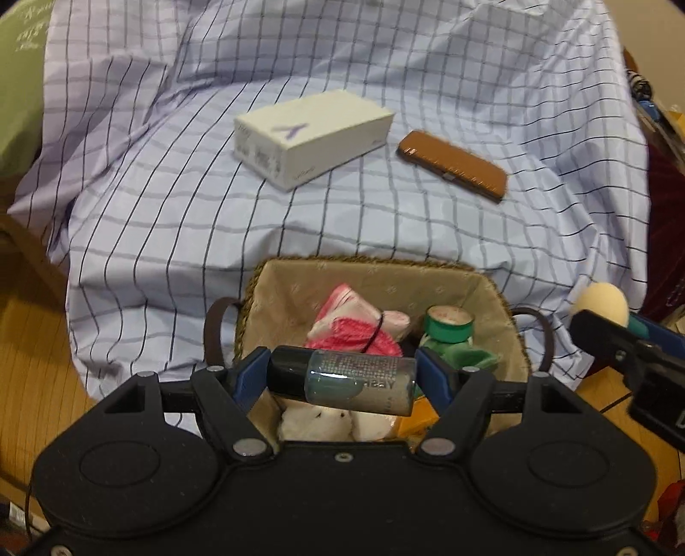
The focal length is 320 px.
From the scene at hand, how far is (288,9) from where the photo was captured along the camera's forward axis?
0.384m

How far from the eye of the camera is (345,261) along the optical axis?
0.294m

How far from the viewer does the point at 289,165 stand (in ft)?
0.968

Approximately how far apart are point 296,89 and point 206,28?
0.217 meters

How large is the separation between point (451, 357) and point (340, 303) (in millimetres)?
112

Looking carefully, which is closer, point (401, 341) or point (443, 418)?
point (443, 418)

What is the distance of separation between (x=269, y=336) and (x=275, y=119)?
0.225 metres

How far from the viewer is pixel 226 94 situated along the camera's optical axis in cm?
43.8

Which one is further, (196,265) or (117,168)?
(117,168)

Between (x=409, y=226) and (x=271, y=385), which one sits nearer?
(x=271, y=385)

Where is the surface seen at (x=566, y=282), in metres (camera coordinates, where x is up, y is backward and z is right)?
(-0.006, -0.328, 0.275)

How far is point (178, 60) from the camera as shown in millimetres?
412

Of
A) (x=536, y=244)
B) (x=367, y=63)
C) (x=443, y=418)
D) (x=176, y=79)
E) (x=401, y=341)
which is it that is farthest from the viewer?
(x=367, y=63)

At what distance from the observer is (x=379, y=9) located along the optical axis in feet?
1.357

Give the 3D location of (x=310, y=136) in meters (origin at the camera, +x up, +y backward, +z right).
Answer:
(0.142, -0.295, -0.035)

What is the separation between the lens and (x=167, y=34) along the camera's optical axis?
1.160 ft

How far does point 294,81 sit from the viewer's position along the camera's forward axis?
50.6cm

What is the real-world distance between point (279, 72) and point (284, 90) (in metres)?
0.068

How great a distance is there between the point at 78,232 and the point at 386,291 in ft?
1.133

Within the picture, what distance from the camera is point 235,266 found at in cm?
27.3

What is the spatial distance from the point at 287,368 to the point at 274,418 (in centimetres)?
12.6

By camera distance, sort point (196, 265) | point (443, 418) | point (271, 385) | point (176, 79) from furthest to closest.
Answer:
1. point (176, 79)
2. point (196, 265)
3. point (271, 385)
4. point (443, 418)

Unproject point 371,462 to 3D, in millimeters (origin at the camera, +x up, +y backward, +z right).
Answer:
(-37, -56, 5)
